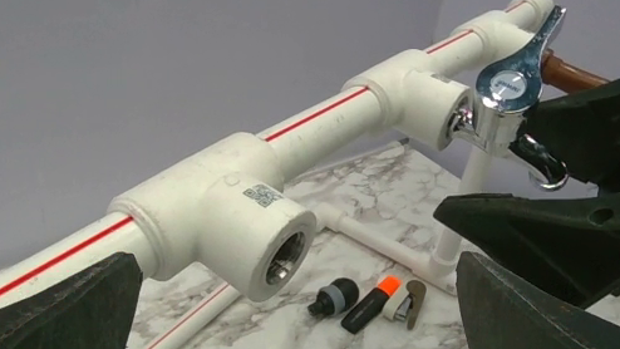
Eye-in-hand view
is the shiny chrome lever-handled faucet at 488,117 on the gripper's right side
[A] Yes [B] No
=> [A] Yes
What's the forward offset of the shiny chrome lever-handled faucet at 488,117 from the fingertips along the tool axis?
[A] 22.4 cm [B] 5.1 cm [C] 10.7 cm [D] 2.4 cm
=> [C] 10.7 cm
